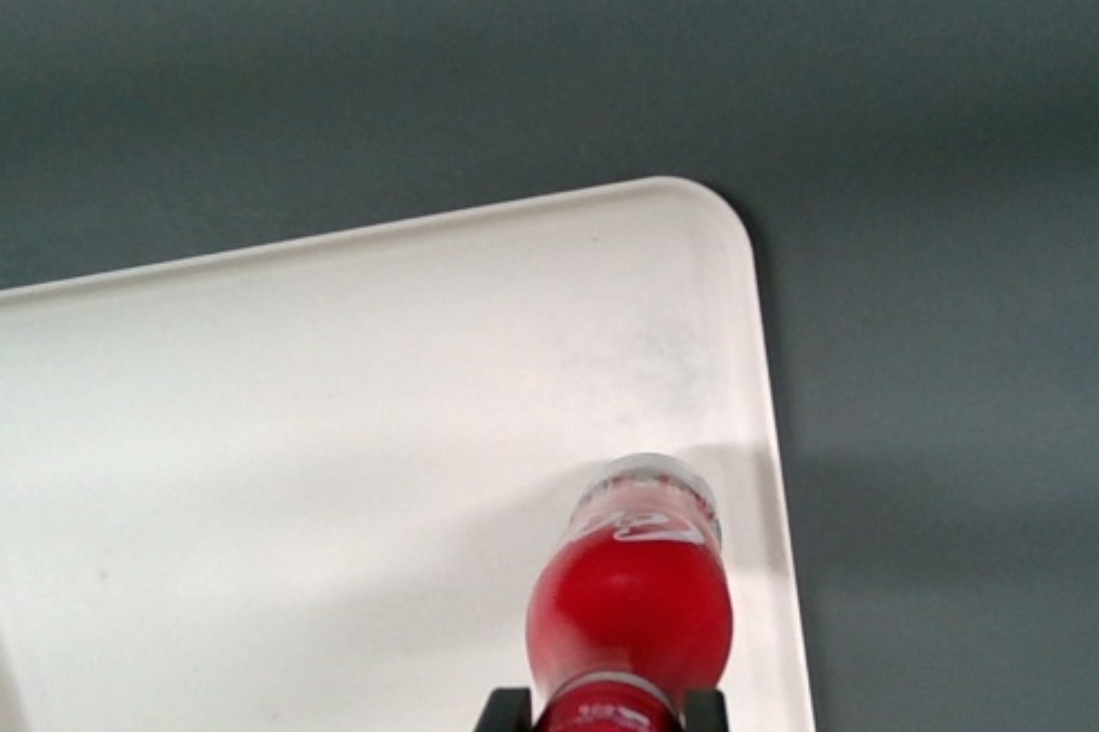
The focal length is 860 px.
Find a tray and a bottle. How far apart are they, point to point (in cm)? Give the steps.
Tray: at (249, 496), depth ≈ 37.1 cm
Bottle: at (631, 610), depth ≈ 18.7 cm
Gap across the image ≈ 17.0 cm
Depth gap = 37.1 − 18.7 = 18.4 cm
Distance = √(gap across the image² + depth gap²) = √(17.0² + 18.4²) = 25.1 cm
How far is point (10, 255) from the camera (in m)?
0.360
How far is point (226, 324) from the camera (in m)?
0.357
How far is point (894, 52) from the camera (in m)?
0.317
